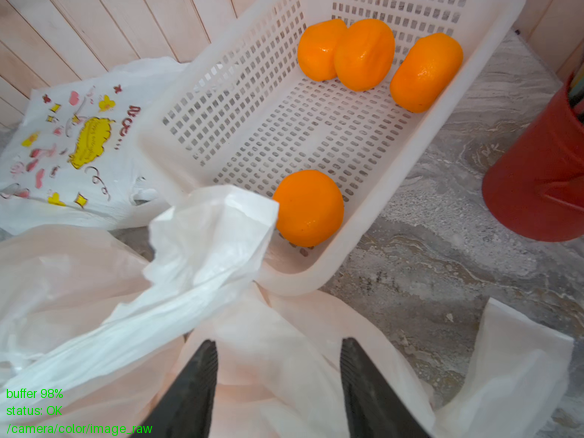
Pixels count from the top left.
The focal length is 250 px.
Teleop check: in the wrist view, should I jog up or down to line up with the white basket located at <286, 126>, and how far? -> 30 millimeters up.
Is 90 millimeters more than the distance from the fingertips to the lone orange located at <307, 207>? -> Nope.
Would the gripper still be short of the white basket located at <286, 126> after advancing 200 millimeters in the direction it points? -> Yep.
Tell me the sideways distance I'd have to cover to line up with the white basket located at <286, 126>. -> 4 millimeters right.
